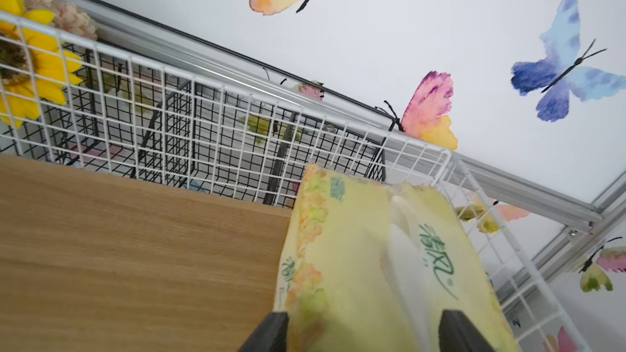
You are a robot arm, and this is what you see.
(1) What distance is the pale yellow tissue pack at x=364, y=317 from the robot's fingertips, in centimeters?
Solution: 0.6 centimeters.
